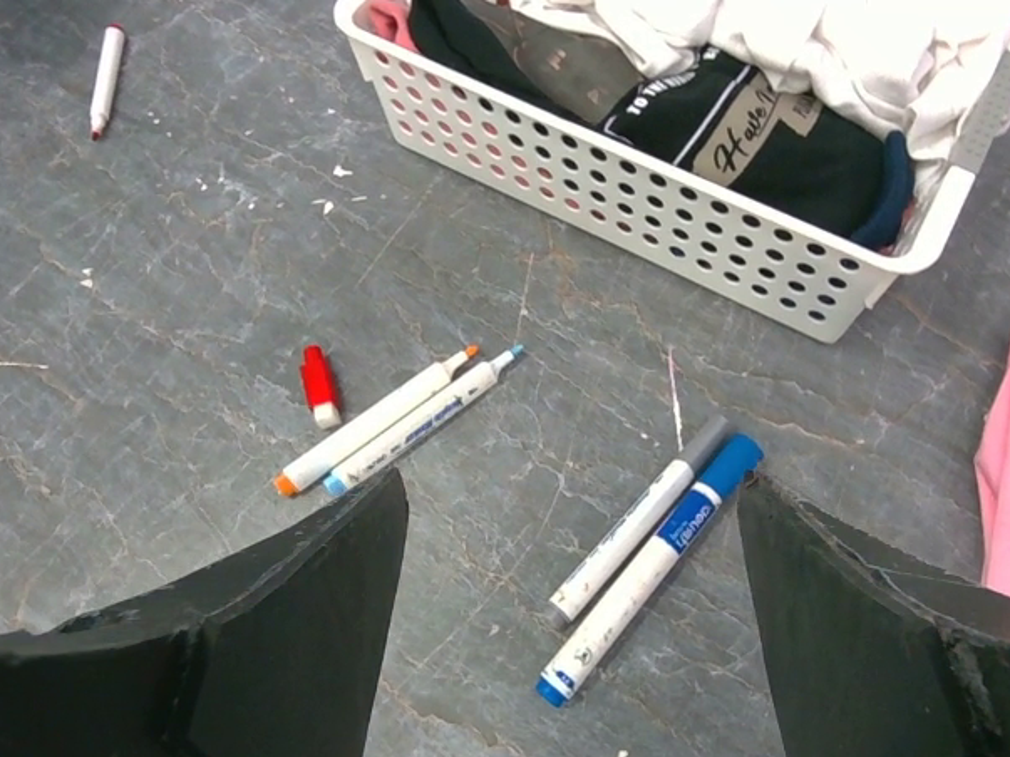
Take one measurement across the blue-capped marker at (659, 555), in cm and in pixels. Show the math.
True span: about 14.2 cm
Endpoints: (545, 699), (752, 440)
Apparent span = sqrt((752 - 545)^2 + (699 - 440)^2) = 332 px
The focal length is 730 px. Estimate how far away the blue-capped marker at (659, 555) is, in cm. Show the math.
Distance = focal length * true span / apparent span = 730 * 14.2 / 332 = 31.2 cm
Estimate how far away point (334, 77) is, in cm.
43.1
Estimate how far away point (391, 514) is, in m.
0.135
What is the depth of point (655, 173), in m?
0.308
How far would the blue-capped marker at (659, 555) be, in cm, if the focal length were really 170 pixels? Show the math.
Distance = focal length * true span / apparent span = 170 * 14.2 / 332 = 7.3 cm
